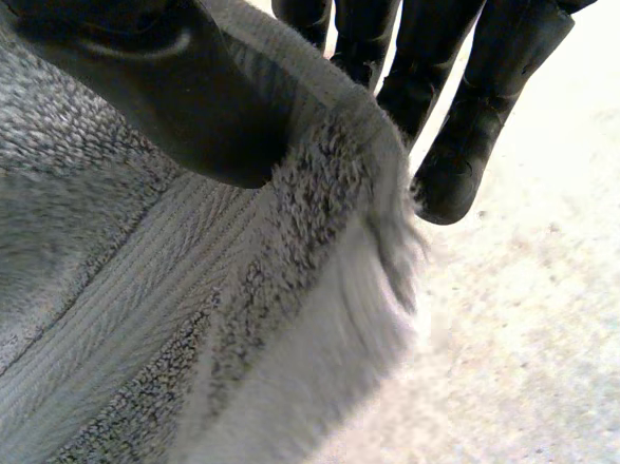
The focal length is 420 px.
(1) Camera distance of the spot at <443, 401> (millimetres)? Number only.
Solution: 671
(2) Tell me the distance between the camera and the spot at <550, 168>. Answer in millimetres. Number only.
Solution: 611
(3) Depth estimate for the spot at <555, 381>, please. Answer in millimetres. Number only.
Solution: 625
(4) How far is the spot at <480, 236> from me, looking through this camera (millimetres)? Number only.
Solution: 641
